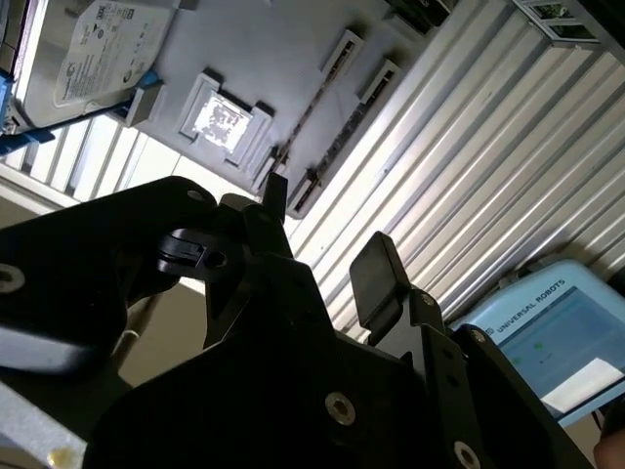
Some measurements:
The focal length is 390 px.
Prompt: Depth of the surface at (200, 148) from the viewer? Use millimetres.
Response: Roughly 329 mm.

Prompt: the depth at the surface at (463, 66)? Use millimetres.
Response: Roughly 309 mm.

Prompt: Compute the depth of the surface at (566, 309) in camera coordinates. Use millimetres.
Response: Roughly 381 mm.

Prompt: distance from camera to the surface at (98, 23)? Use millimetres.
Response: Roughly 198 mm.

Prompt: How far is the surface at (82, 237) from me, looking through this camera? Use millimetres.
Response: Roughly 78 mm.

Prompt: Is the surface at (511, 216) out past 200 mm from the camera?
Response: Yes.

